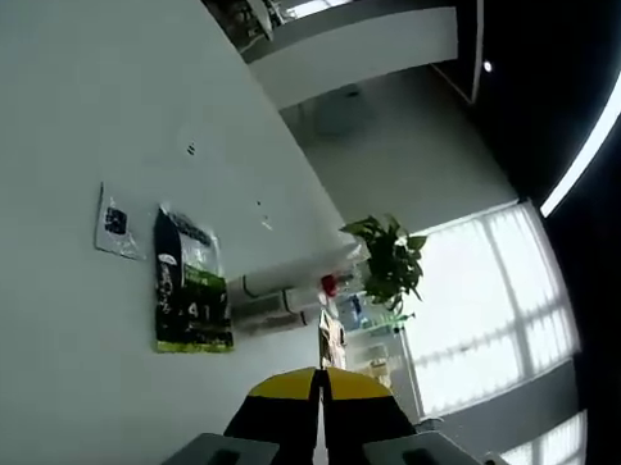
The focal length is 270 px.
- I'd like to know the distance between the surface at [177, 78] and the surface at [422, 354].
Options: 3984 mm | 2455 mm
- 2455 mm
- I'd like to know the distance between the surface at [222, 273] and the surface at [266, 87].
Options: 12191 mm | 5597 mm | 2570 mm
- 2570 mm
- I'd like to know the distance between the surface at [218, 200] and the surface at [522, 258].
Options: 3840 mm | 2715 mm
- 2715 mm
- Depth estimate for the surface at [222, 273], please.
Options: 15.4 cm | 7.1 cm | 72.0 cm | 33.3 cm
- 33.3 cm
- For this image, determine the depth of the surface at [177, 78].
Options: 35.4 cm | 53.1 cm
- 35.4 cm
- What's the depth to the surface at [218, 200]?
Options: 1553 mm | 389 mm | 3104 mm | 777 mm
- 389 mm
